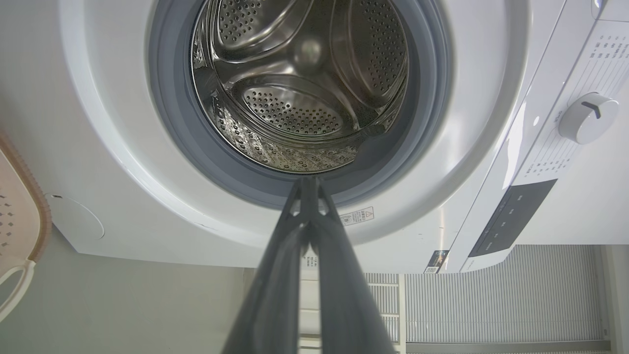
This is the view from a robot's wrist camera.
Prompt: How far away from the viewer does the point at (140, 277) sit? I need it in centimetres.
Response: Depth: 68.4 centimetres.

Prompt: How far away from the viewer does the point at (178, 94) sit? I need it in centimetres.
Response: Depth: 30.7 centimetres.

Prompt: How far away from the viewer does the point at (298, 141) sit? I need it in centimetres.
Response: Depth: 76.6 centimetres.

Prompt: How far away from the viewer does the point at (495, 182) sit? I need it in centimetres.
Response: Depth: 32.0 centimetres.

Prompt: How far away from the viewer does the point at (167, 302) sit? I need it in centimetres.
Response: Depth: 79.7 centimetres.

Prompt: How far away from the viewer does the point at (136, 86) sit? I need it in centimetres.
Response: Depth: 28.8 centimetres.

